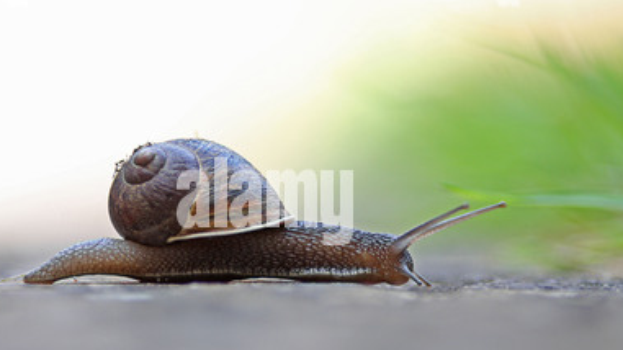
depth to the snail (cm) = 18.9
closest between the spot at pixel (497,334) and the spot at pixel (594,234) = spot at pixel (497,334)
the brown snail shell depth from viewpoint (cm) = 18.9
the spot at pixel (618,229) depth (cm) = 18.1
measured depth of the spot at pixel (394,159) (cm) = 19.5
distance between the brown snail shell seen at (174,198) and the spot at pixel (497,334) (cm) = 7.2
